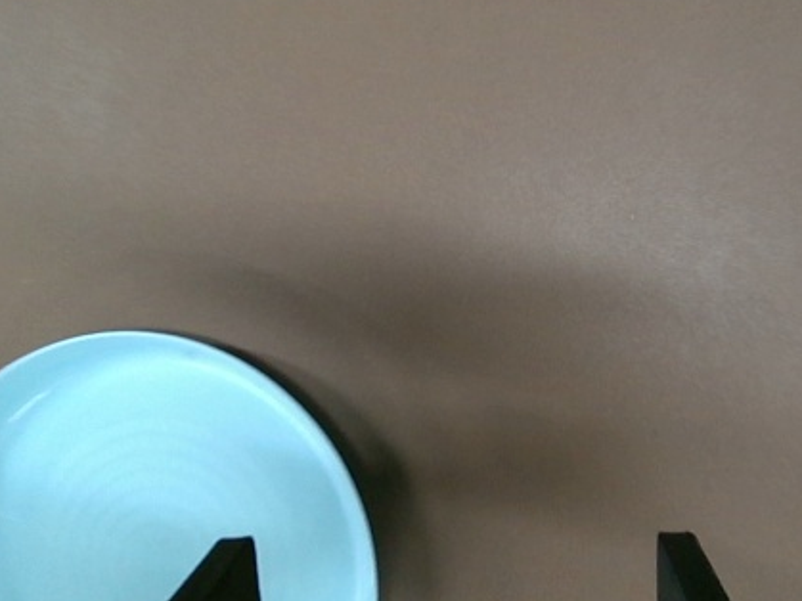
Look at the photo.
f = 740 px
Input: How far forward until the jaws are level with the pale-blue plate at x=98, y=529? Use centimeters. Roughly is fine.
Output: 12
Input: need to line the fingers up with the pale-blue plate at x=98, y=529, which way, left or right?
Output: left
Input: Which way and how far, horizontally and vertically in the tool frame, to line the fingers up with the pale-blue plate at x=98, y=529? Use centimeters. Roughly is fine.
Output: left: 15; down: 5
